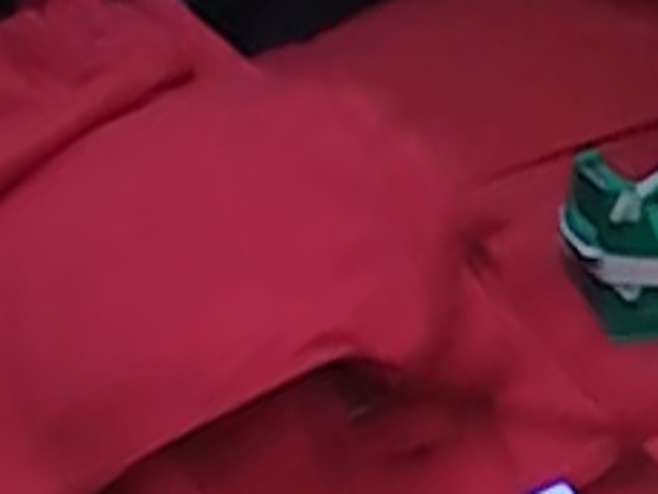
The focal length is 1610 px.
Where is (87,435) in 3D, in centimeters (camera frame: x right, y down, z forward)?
(-7.2, 5.6, 47.8)

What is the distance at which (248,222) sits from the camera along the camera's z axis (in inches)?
20.92

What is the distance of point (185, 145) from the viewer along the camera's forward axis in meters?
0.571

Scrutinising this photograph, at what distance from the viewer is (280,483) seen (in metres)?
0.492

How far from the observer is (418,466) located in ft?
1.759

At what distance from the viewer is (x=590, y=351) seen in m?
0.626

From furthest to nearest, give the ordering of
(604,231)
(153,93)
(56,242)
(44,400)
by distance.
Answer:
1. (604,231)
2. (153,93)
3. (56,242)
4. (44,400)

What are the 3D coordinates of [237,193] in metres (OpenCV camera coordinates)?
(-0.031, -0.018, 0.543)

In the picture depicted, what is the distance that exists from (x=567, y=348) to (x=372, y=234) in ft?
0.418

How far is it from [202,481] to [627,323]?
283 mm

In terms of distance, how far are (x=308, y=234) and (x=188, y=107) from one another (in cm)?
10.1

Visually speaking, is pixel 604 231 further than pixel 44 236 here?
Yes

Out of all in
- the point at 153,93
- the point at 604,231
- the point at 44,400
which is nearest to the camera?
the point at 44,400

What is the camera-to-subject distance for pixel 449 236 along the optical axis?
544 mm

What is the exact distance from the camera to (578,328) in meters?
0.630

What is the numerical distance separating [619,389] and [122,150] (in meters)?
0.209

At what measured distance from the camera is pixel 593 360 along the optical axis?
0.624 metres

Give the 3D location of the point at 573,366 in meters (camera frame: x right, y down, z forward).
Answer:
(0.091, 0.045, 0.604)

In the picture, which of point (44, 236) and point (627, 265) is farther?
point (627, 265)

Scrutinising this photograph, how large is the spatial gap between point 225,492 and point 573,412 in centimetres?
15.5

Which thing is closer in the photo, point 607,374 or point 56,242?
point 56,242

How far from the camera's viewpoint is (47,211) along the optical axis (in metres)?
0.542

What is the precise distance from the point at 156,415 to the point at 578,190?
27.4cm
